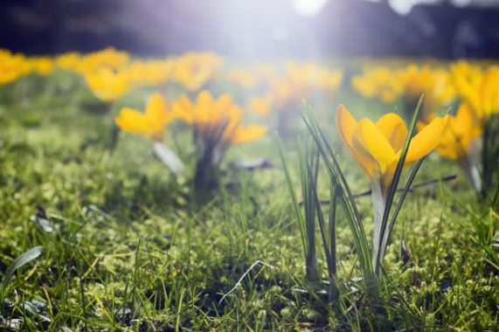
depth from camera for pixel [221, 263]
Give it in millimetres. 452 mm
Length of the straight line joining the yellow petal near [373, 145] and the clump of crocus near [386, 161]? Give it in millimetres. 15 mm
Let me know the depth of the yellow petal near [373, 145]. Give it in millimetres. 352 mm
